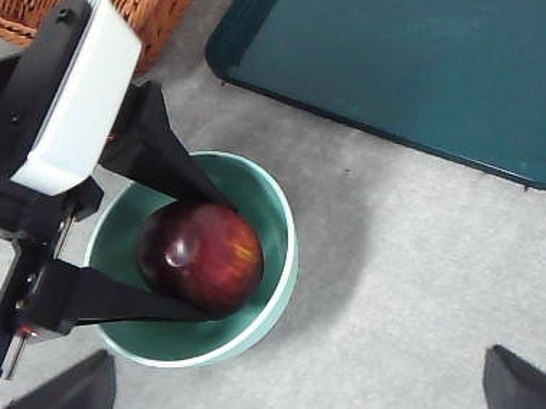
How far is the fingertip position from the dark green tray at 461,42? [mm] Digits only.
330
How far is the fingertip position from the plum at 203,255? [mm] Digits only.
199
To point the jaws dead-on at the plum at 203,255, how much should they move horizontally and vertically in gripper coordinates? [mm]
47 left; 62 down
